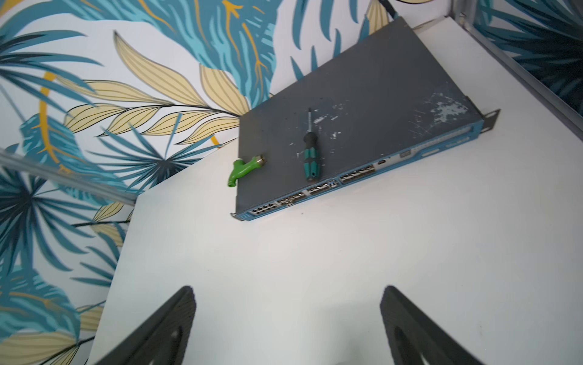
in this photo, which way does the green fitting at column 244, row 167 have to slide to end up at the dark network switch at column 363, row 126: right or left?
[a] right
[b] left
[a] right

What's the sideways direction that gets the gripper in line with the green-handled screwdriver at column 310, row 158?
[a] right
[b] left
[a] right

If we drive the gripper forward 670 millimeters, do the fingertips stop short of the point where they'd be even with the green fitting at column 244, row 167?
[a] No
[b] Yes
[a] No

